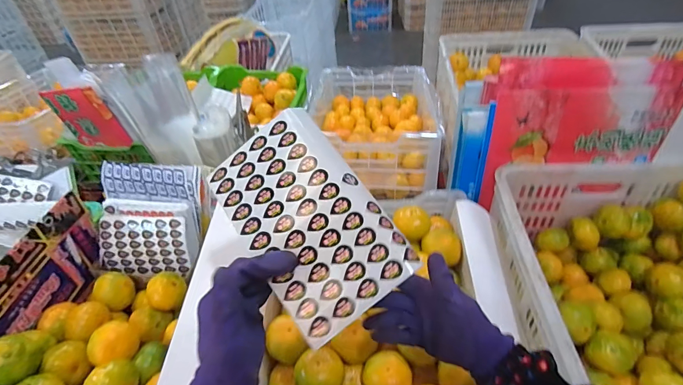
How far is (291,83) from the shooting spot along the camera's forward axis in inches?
48.04

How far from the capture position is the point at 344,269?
1.136 ft

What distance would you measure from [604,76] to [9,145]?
147.1 cm

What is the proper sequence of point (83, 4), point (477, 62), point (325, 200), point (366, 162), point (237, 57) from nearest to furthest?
point (325, 200), point (366, 162), point (477, 62), point (237, 57), point (83, 4)

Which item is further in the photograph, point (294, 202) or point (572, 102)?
point (572, 102)

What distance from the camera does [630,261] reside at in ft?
2.343

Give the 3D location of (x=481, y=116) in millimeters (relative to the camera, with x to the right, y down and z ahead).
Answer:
(255, -137, 654)

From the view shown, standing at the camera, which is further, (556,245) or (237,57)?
(237,57)

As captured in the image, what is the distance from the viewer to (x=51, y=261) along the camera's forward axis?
64.5 cm

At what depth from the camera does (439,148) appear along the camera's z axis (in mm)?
816

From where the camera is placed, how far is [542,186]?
711 mm

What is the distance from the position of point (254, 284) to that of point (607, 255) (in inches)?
28.30

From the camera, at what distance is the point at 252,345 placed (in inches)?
12.83

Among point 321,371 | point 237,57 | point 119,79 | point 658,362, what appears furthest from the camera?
point 237,57

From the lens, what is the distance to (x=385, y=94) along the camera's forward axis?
47.97 inches

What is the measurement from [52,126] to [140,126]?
520 millimetres

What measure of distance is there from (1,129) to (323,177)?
1146 mm

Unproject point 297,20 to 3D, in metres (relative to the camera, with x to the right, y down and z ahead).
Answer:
(-0.223, -0.868, 1.833)

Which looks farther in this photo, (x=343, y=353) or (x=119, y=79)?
(x=119, y=79)

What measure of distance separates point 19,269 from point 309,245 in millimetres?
537

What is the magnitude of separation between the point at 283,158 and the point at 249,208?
6.4cm

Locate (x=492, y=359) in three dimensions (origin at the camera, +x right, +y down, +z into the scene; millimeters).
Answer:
(155, 170, 370)

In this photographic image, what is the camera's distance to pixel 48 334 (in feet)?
1.939
